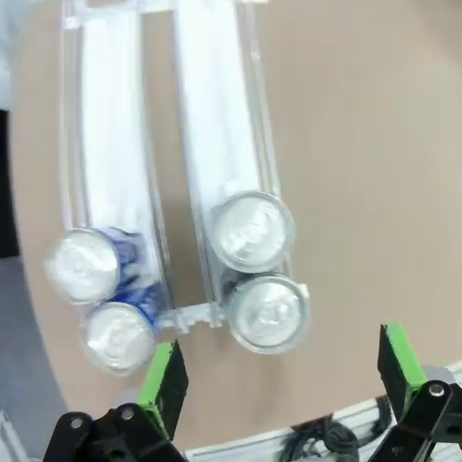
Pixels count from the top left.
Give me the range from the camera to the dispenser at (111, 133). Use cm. 34.6
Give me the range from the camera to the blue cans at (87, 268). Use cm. 21.7
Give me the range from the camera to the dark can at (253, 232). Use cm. 22.7
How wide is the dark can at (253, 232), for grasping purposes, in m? 0.054
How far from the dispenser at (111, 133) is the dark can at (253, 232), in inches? 8.9
